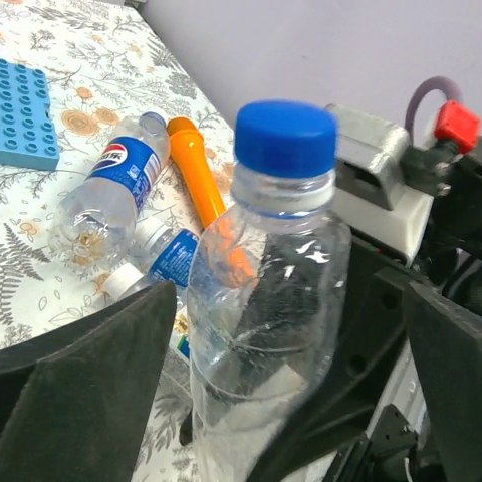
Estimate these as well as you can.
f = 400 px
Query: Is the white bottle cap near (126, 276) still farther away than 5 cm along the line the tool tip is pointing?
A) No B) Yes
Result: B
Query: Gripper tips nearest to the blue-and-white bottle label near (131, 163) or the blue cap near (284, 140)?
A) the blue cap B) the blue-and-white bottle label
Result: A
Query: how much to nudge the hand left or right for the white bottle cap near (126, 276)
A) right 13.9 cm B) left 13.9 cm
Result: B
